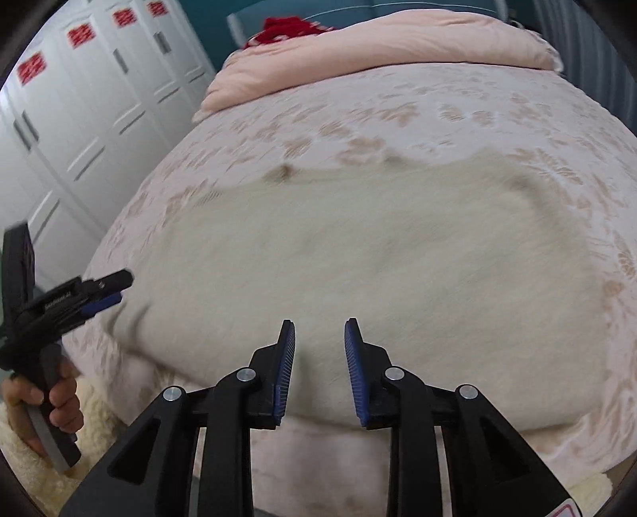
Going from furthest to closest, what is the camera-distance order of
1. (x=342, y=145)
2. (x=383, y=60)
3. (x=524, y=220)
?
(x=383, y=60), (x=342, y=145), (x=524, y=220)

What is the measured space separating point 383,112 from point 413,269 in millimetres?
377

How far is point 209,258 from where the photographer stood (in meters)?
0.24

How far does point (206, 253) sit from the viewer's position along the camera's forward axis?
24.3cm

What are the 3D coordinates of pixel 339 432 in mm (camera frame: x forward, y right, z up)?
(141, 13, -112)

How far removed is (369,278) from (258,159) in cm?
34.6

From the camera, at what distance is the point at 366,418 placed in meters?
0.06

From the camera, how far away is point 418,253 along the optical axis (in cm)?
17.0

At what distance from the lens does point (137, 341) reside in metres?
0.21

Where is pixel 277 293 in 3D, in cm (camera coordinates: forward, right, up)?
(18.6, -3.3, -2.0)

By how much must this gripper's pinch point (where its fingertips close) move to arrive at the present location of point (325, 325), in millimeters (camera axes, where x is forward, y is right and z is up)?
(30, 2, -2)

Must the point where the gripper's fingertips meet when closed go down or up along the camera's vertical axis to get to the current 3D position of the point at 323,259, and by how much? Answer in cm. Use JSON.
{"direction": "up", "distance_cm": 4.3}

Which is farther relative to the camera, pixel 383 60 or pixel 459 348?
pixel 383 60

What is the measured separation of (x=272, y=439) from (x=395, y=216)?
0.20 meters

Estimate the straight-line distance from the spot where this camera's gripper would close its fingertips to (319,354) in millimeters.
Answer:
29

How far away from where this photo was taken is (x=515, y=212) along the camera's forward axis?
0.16 meters

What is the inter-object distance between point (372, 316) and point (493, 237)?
4.47 inches

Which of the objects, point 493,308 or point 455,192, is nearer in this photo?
point 493,308

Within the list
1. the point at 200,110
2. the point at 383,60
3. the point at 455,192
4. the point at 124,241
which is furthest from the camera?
the point at 200,110

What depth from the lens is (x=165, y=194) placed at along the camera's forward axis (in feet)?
1.56

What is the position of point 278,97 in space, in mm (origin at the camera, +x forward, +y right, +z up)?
(693, -146, 585)

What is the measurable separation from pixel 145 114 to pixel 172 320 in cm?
162.2

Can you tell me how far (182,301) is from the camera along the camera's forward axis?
214 millimetres

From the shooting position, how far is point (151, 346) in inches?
8.00

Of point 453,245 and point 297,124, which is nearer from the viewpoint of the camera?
point 453,245

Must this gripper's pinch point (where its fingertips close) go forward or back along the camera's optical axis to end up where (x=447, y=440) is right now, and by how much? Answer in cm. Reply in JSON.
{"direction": "back", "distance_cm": 7.1}

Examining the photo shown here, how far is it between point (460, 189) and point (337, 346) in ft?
0.58
